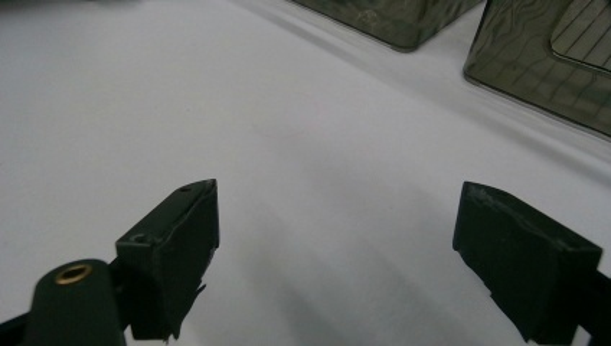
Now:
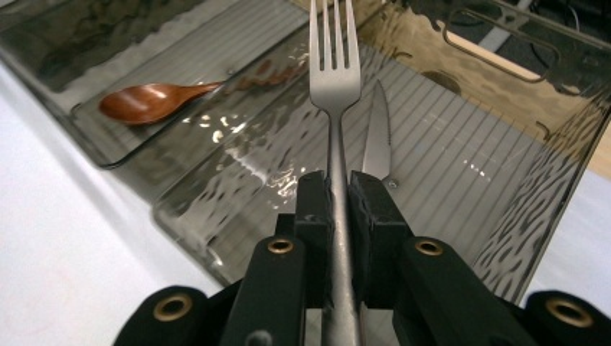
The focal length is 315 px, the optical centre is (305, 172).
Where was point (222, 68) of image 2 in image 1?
out of view
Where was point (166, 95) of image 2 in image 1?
out of view
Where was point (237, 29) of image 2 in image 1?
out of view
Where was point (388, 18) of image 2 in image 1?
out of view
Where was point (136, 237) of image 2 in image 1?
[378, 65]
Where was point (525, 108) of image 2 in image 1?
out of view
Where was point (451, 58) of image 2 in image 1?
out of view
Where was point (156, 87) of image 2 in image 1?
out of view
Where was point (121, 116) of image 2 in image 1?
out of view
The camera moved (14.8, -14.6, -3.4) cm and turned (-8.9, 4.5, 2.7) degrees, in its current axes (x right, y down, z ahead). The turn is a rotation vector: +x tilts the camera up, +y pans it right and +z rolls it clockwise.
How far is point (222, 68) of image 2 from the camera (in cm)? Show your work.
Match in image 1: out of view, so can't triangulate
Depth ≈ 29.6 cm
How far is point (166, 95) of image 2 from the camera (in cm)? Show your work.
Match in image 1: out of view, so can't triangulate
Depth ≈ 26.1 cm
